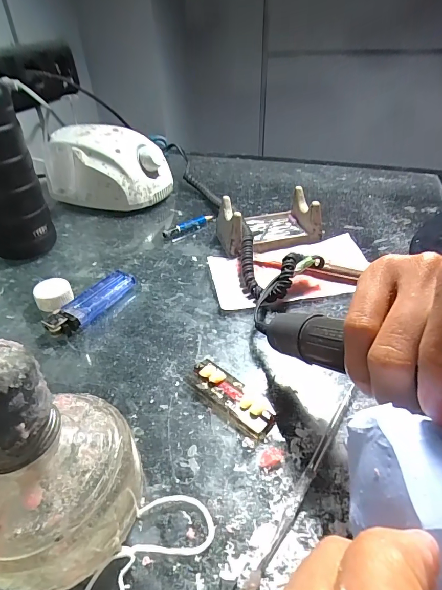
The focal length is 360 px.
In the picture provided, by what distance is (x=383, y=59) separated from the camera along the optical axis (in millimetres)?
719

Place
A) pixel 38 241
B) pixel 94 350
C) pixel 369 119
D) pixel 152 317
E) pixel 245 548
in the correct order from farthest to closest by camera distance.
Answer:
pixel 369 119 → pixel 38 241 → pixel 152 317 → pixel 94 350 → pixel 245 548

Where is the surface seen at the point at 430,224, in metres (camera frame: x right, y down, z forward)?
(0.174, -0.058, 0.295)

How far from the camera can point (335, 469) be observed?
0.614ft

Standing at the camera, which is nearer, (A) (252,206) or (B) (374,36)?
(A) (252,206)

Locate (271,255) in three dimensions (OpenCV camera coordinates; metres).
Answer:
(0.049, -0.038, 0.348)

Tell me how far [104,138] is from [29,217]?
0.475ft

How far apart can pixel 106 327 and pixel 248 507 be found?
16.8 centimetres

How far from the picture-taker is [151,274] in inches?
13.16

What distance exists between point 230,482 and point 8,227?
0.301 meters

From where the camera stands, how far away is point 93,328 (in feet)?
0.922

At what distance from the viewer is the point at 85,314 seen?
0.276 m

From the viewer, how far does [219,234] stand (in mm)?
380

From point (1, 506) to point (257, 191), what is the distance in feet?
1.442

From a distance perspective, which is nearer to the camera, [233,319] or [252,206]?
[233,319]

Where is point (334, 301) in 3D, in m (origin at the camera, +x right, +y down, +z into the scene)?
(0.095, 0.006, 0.297)

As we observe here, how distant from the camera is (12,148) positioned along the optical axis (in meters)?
0.313

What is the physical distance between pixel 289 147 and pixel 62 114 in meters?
0.607

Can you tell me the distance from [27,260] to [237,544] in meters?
0.315

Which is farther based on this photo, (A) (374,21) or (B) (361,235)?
(A) (374,21)

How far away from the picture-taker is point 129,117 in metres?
1.499

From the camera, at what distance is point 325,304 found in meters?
0.293

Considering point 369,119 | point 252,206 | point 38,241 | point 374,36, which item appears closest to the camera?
point 38,241
